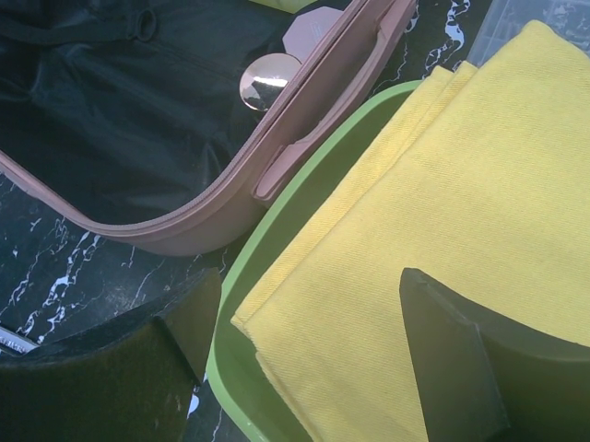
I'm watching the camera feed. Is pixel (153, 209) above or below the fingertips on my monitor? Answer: above
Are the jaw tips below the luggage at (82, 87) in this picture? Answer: yes
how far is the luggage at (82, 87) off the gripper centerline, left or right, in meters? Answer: 0.26 meters left
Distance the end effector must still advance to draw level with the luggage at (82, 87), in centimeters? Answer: 34 centimeters
